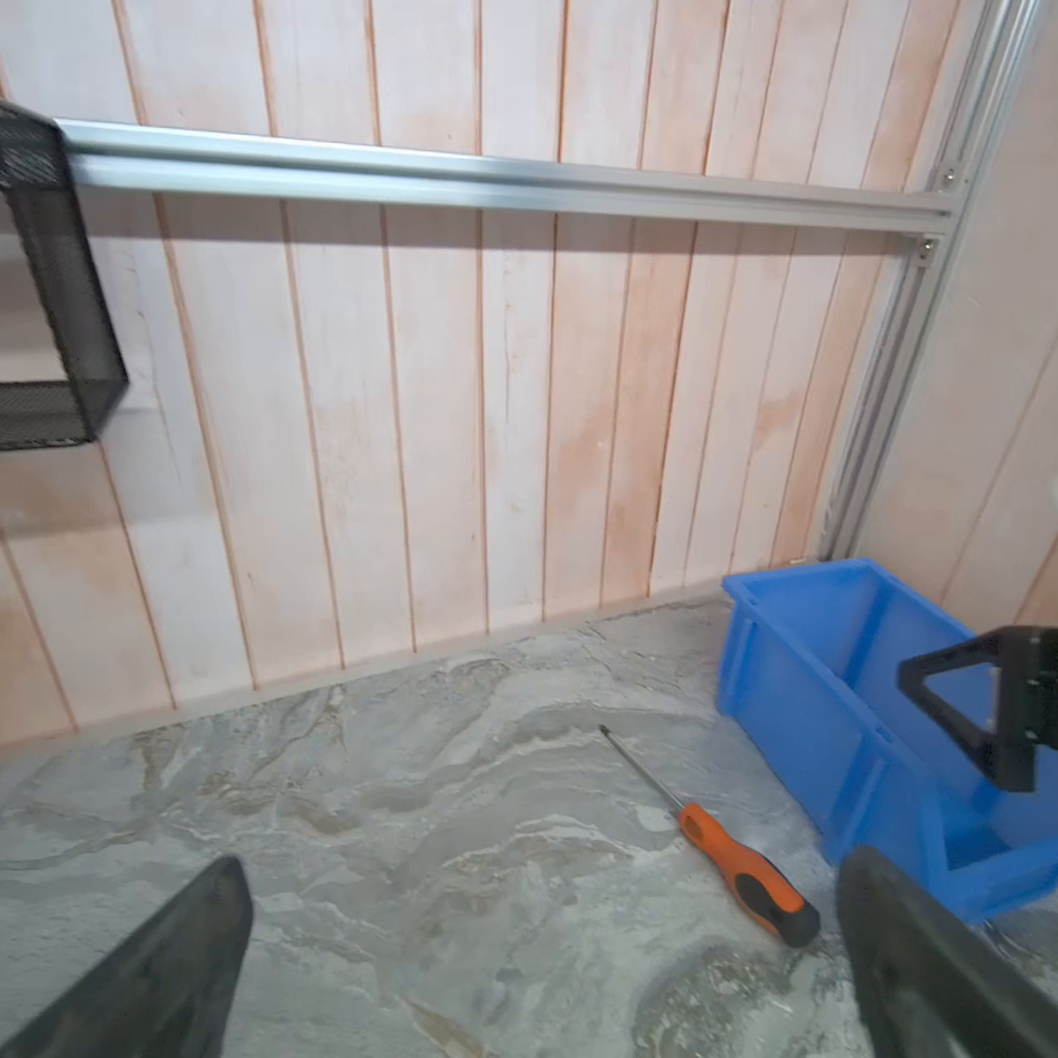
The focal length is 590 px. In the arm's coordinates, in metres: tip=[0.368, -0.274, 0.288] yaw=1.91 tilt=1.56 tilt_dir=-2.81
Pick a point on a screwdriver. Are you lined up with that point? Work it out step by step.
Screwdriver: pixel (768, 897)
Going straight down, the gripper lands: below the picture
Error right in the picture ≈ 0.150 m
Error up in the picture ≈ 0.162 m
Picture right, in the arm's axes = (cos(yaw), sin(yaw)) = (cos(1.91), sin(1.91)) = (-0.333, 0.943)
Picture up, in the arm's axes = (-sin(yaw), cos(yaw)) = (-0.943, -0.333)
Move = error right × picture right + error up × picture up = 0.150 × (-0.333, 0.943) + 0.162 × (-0.943, -0.333) = (-0.203, 0.088) m
Target = tip + move = (0.368, -0.274) + (-0.203, 0.088) = (0.165, -0.186) m
Length of the move = √((-0.203)² + 0.088²) = 0.221 m
Lined up (within 0.02 m)? 0.221 ≥ 0.02, so no
